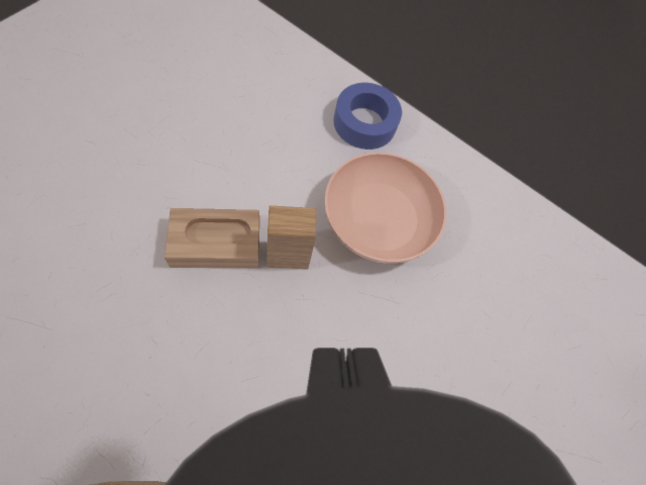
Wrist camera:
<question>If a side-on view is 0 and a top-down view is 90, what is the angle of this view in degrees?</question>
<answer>65 deg</answer>
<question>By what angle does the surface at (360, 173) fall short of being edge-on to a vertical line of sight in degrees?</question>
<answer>47 deg</answer>
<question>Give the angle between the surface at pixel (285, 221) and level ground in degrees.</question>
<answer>0 deg</answer>
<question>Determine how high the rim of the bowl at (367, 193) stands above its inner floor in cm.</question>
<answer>1.9 centimetres</answer>
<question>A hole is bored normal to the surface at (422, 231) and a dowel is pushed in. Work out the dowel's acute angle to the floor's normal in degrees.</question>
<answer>36 deg</answer>
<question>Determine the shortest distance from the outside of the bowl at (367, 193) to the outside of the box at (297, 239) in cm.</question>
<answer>1.4 centimetres</answer>
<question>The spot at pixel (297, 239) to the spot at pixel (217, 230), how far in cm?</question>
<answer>6.9 centimetres</answer>
